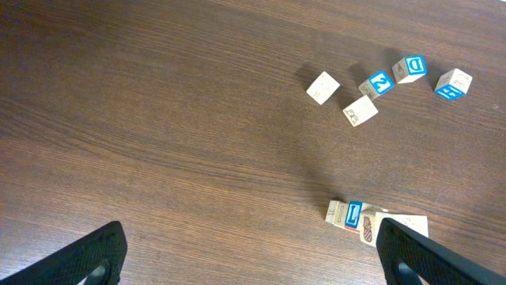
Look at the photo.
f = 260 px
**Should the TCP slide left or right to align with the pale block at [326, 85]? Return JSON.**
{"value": "right"}

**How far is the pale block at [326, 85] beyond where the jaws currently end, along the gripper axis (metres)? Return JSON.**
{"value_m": 0.293}

